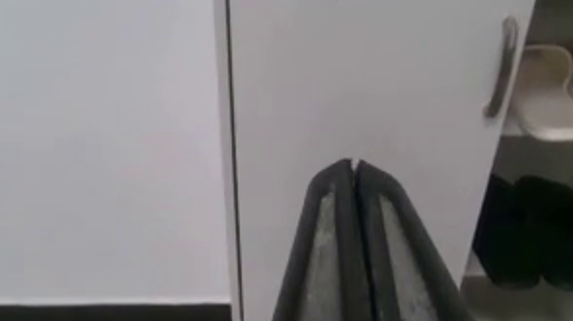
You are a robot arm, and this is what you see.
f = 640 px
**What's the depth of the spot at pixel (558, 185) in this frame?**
around 32.7 in

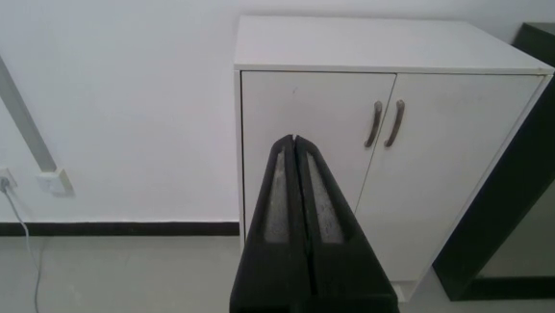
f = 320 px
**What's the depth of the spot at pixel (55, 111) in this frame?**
around 30.0 in

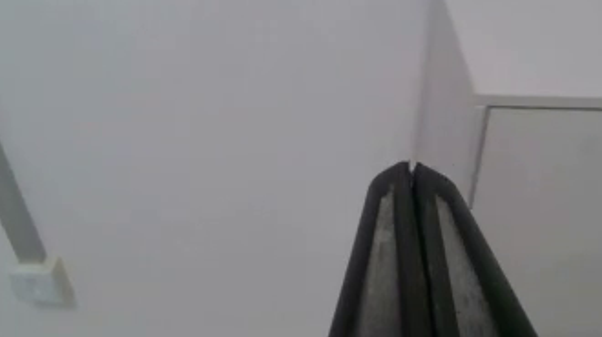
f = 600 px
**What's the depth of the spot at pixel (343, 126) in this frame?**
around 29.0 in

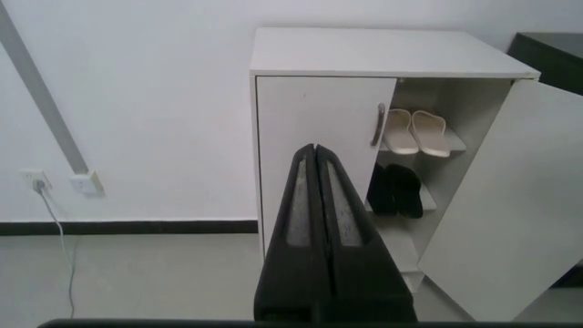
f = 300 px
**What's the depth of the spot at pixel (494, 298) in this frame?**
around 27.7 in

